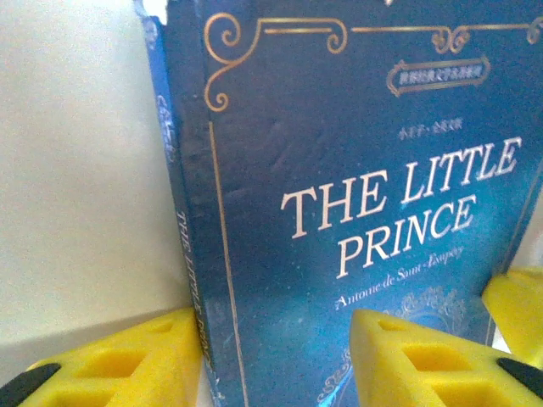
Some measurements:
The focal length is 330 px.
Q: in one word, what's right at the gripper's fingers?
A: book
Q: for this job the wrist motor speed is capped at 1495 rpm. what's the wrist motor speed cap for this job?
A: 1495 rpm
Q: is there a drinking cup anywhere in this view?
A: no, no cup here
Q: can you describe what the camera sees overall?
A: a dark blue copy of the little prince fills most of the view, with pale lettering and gold-coloured decorative borders on its cover. yellow gripper parts show along the lower edge, and there's a plain pale surface to the left. the book's top left corner looks worn.
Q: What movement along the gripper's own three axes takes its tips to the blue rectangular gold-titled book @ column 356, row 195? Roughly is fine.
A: 2 cm right, 4 cm up, 1 cm forward
